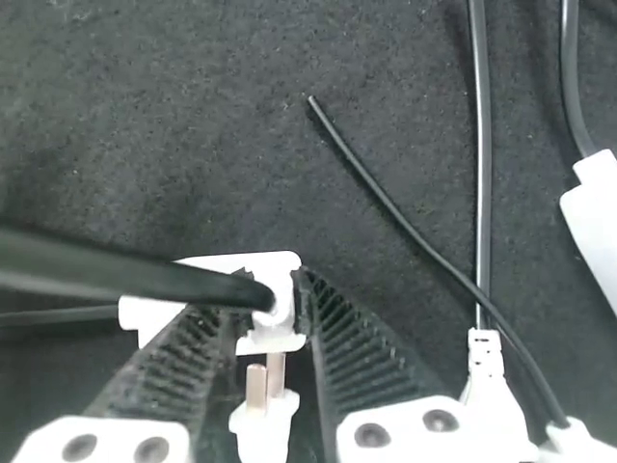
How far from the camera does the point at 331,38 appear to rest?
15.1 centimetres

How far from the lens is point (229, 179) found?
148mm

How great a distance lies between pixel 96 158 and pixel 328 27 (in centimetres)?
9.0

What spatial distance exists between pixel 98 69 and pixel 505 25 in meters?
0.140

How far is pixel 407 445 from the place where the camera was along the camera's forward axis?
7.1 cm

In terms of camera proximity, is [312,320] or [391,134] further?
[391,134]

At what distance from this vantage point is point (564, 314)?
146 millimetres

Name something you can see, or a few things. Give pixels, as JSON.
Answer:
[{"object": "thin black wire", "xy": [391, 207]}, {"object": "plug", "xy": [223, 265]}, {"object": "thick black cable", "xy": [107, 271]}]

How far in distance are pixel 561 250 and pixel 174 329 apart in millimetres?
126

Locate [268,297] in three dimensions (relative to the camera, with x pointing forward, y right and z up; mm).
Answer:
(106, -8, -18)

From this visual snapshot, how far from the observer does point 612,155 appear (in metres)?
0.140

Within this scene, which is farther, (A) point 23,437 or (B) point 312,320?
(A) point 23,437

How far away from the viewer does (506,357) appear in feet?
0.474

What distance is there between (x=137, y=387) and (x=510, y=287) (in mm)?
118

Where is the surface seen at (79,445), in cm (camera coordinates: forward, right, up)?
(7.2, -3.7, -3.6)

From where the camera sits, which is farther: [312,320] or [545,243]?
[545,243]

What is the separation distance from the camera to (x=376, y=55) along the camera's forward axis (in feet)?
0.495

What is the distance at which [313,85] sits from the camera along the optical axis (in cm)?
15.0
